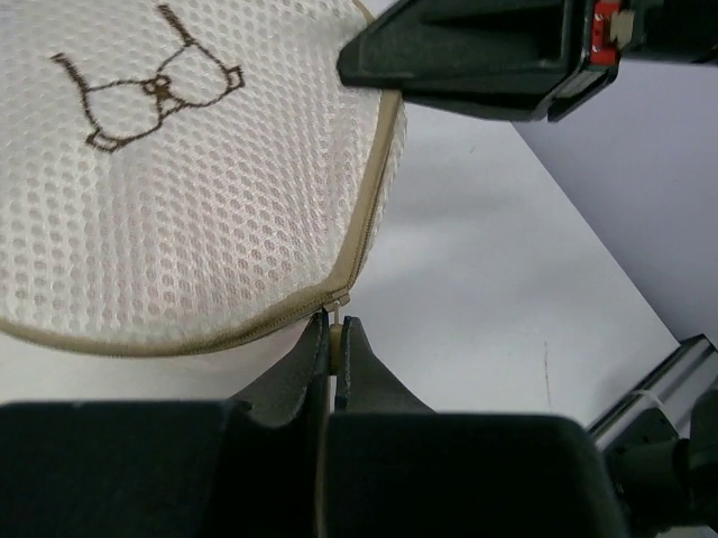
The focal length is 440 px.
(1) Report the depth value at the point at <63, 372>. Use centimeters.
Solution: It's roughly 26.5 cm from the lens.
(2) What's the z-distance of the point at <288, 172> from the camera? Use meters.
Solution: That's 0.147 m.
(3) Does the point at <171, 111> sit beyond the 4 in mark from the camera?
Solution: yep
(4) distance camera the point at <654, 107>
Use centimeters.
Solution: Approximately 53.6 cm.
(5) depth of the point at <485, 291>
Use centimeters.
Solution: Roughly 44.6 cm from the viewpoint.
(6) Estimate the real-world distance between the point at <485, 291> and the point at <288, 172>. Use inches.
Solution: Looks like 13.4 in.
